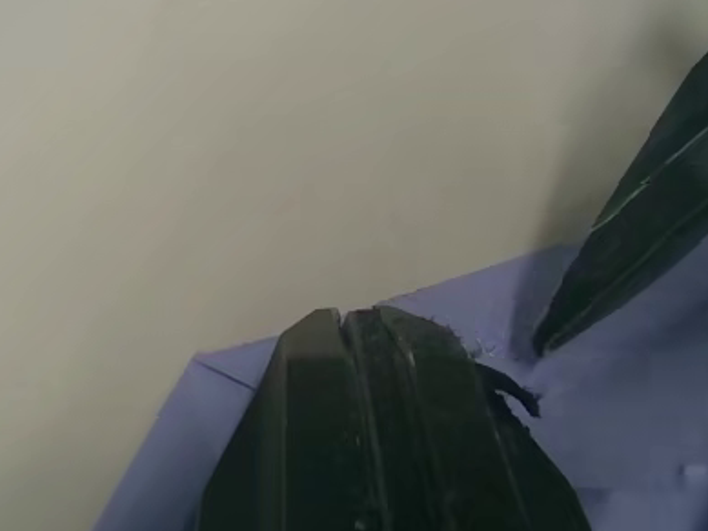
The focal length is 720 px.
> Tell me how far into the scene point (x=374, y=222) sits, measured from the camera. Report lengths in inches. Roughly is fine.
It's roughly 5 inches from the lens.
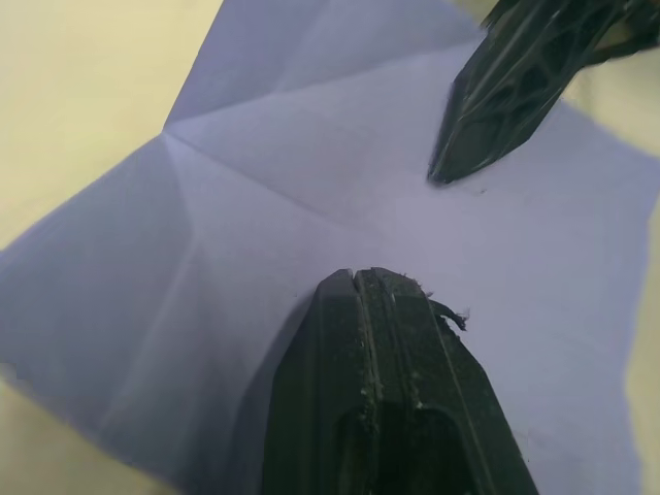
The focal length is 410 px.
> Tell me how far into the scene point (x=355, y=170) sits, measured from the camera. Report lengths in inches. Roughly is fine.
It's roughly 5 inches from the lens.
